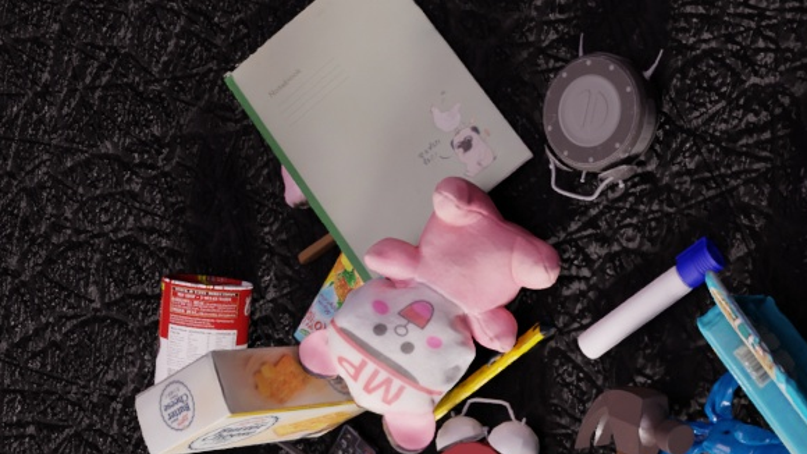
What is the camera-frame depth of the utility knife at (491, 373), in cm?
108.5
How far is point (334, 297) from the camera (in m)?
1.145
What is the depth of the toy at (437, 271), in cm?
105.3
